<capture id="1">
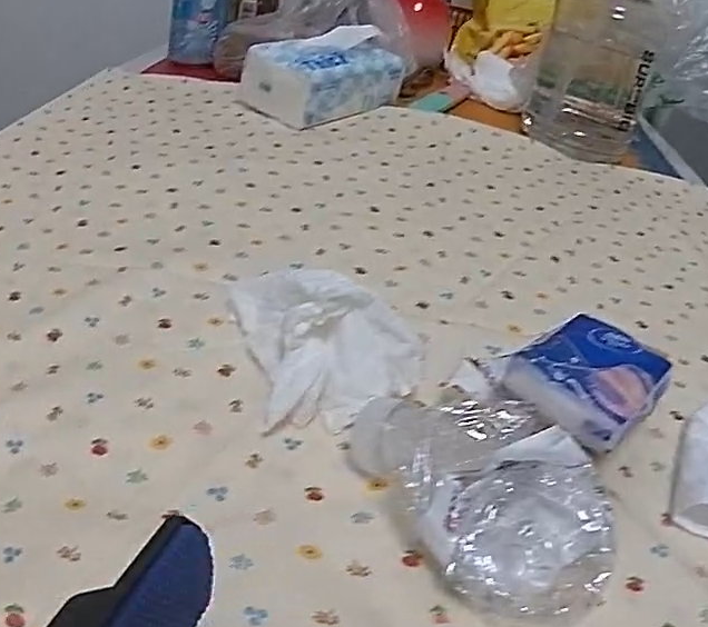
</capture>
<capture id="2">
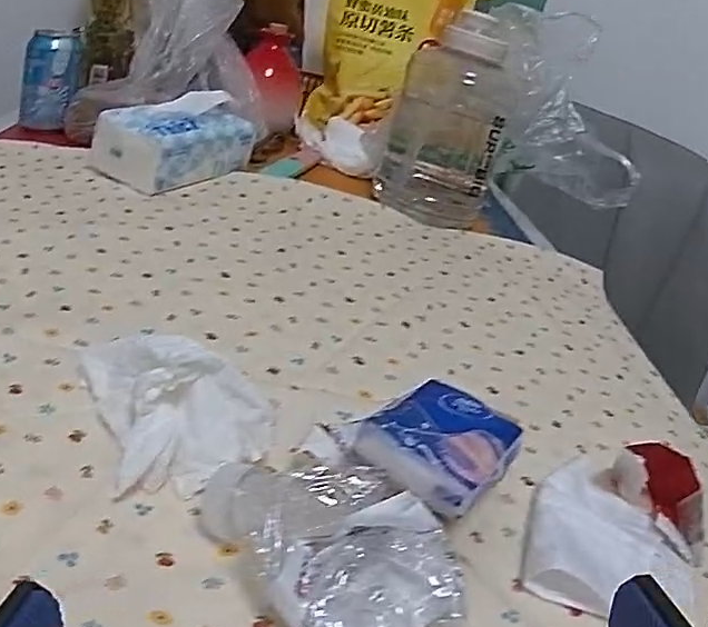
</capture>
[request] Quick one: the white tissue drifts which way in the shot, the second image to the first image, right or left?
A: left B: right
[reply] B
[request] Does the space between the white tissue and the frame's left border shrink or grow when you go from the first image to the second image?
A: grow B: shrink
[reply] B
